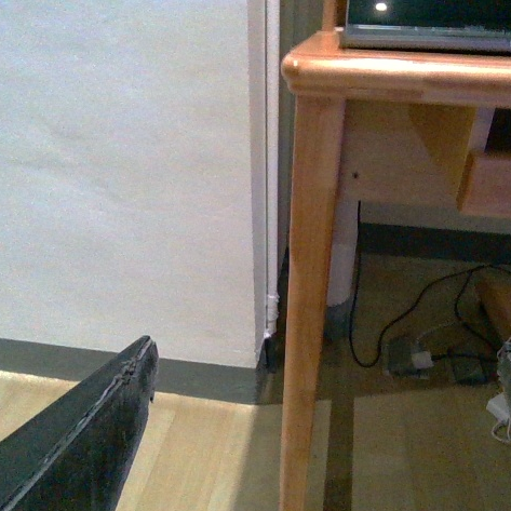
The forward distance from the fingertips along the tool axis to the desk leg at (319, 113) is 27.4 centimeters.
